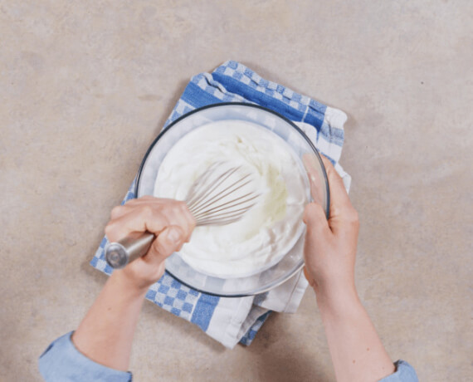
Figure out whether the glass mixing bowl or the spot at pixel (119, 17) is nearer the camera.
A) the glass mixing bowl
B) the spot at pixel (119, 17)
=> A
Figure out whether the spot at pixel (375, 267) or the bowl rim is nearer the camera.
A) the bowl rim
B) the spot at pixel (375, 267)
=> A
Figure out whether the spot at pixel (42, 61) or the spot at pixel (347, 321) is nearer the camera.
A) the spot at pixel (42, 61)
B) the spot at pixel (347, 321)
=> B
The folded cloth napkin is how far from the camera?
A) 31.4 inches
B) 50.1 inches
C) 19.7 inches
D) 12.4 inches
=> A
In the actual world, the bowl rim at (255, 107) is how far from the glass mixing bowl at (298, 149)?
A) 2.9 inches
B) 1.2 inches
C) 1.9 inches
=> A
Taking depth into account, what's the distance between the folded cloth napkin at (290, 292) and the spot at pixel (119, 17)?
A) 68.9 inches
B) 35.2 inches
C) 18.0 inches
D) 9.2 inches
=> C
